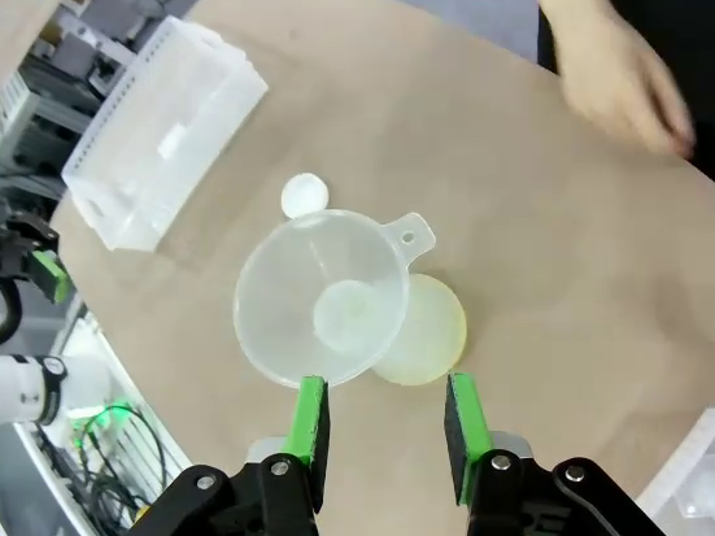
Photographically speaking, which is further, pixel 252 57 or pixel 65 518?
pixel 65 518

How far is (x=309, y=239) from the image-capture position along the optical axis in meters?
0.275

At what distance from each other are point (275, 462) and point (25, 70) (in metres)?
1.936

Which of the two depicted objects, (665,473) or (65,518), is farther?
(65,518)

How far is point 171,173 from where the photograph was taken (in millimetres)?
532

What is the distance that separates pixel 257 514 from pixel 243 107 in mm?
541

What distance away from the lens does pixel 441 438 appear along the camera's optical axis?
0.416 meters

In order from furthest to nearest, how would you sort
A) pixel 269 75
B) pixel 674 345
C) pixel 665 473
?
1. pixel 269 75
2. pixel 674 345
3. pixel 665 473

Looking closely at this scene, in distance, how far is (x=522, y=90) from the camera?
44.6 centimetres

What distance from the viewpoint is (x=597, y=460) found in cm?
36.0

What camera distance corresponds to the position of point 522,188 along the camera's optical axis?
16.90 inches

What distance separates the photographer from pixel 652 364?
0.357 m

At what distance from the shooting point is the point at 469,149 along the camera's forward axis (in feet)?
1.498

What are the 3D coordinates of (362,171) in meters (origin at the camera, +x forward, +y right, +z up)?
(0.496, 0.005, 0.103)

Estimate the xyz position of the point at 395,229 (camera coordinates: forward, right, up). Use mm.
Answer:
(247, 20, 21)

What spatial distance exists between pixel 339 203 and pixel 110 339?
384 mm

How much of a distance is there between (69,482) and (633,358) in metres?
0.984

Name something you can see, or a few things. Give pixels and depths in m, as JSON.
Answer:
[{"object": "liquid", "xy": [428, 338], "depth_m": 0.408}, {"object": "funnel", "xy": [319, 299], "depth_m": 0.300}]
